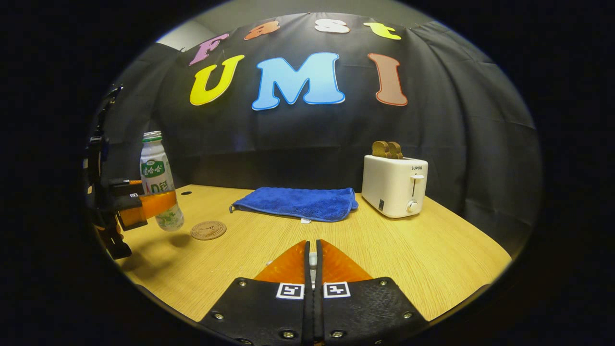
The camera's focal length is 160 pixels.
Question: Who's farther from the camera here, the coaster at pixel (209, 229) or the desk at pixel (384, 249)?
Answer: The coaster is further.

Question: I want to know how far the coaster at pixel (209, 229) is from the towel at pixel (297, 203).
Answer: The distance is about 9.8 inches.

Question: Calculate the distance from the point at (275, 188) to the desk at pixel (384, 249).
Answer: The distance is about 17.5 inches.

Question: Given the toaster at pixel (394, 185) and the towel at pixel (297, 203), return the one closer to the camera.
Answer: The toaster is nearer the lens.

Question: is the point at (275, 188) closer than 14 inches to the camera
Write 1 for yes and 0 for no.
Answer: 0

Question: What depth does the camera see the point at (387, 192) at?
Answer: The point at (387, 192) sits about 13.6 inches away.

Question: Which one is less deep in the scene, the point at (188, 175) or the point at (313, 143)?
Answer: Closer: the point at (313, 143)

